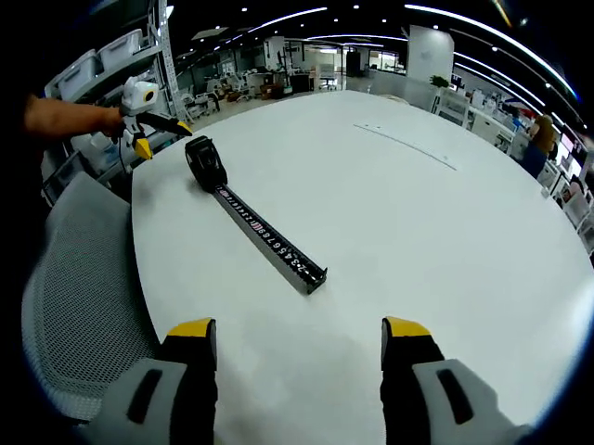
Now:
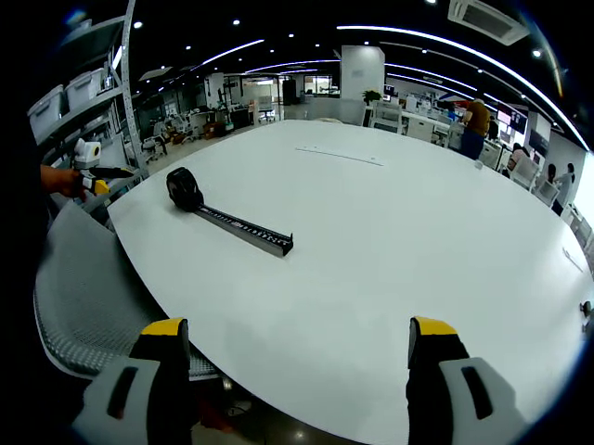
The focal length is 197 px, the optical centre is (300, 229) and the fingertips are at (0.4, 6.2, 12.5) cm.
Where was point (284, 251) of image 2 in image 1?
[310, 288]
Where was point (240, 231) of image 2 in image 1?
[259, 239]
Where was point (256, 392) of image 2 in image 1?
out of view
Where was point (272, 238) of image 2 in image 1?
[298, 264]
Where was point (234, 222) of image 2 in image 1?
[255, 221]
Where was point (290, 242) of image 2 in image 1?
[322, 277]
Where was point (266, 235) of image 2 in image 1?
[291, 257]
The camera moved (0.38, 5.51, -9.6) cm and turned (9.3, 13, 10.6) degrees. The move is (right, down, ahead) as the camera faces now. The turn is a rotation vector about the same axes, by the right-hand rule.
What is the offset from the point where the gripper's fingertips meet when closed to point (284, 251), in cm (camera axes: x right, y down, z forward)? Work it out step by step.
In image 1: (310, 288)
Lens distortion: small
With the camera's turn undone = (310, 288) rotated by (-9.3, -13, -10.6) degrees = (279, 327)
Shift in y = 327 - 251 = 76 px
Pixels from centre = 327 - 229 = 98 px
Depth = (focal length * move down - pixels from centre * move ahead) / shift = (197 * 5.51 - 98 * (-9.6)) / 76 = (1085.47 - (-940.8)) / 76 = 2026.27 / 76 = 26.7 cm
Right of the camera = (x - centre x) * depth / focal length = (284 - 300) * 26.7 / 197 = -2.2 cm
Down from the camera = (y - centre y) * depth / focal length = (251 - 229) * 26.7 / 197 = 3.0 cm
Offset = (right, down, depth) - fingertips = (-2.2, 3.0, 26.7) - (0.4, 6.2, 12.5) = (-2.6, -3.2, 14.2) cm
Would the fingertips close on that exact spot? no
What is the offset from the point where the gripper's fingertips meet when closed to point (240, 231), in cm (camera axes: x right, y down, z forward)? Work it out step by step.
In image 1: (259, 239)
Lens distortion: small
With the camera's turn undone = (259, 239) rotated by (-9.3, -13, -10.6) degrees = (214, 286)
Shift in y = 286 - 231 = 55 px
Pixels from centre = 286 - 229 = 57 px
Depth = (focal length * move down - pixels from centre * move ahead) / shift = (197 * 5.51 - 57 * (-9.6)) / 55 = (1085.47 - (-547.2)) / 55 = 1632.67 / 55 = 29.7 cm
Right of the camera ≈ -9.3 cm
Down from the camera ≈ 0.3 cm
Offset = (right, down, depth) - fingertips = (-9.3, 0.3, 29.7) - (0.4, 6.2, 12.5) = (-9.7, -5.9, 17.2) cm
Would the fingertips close on that exact spot? no
